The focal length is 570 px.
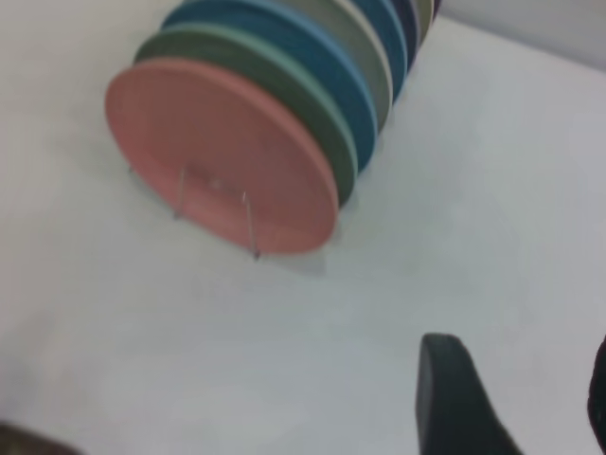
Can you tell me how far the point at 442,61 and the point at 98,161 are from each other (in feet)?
1.289

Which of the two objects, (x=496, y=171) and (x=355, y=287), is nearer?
(x=355, y=287)

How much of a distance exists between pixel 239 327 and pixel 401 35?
27.3 centimetres

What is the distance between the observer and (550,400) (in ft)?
1.656

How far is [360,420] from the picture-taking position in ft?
1.569

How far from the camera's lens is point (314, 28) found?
0.385 meters

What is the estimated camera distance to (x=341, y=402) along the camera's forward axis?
0.483 m

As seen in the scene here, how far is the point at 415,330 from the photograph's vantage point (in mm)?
518

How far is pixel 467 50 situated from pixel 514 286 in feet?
0.950

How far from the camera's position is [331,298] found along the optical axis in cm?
52.1

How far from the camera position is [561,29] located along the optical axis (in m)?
0.666

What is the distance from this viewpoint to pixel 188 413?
1.526 feet

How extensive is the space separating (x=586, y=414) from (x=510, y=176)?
239mm

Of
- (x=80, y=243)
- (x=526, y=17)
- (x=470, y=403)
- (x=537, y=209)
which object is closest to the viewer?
(x=470, y=403)

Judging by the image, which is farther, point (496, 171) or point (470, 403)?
point (496, 171)

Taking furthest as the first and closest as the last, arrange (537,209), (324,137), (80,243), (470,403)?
(537,209) → (80,243) → (324,137) → (470,403)

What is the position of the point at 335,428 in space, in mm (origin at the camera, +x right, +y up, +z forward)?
(31, -161, 473)

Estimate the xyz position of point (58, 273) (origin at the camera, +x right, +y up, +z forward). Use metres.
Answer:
(-0.207, -0.036, 0.501)

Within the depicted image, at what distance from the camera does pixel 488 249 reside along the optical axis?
0.562m

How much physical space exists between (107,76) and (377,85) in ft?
1.005

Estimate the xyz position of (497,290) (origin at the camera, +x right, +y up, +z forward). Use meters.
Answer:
(0.187, -0.055, 0.544)

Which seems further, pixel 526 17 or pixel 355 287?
pixel 526 17

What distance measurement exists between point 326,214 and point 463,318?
184mm
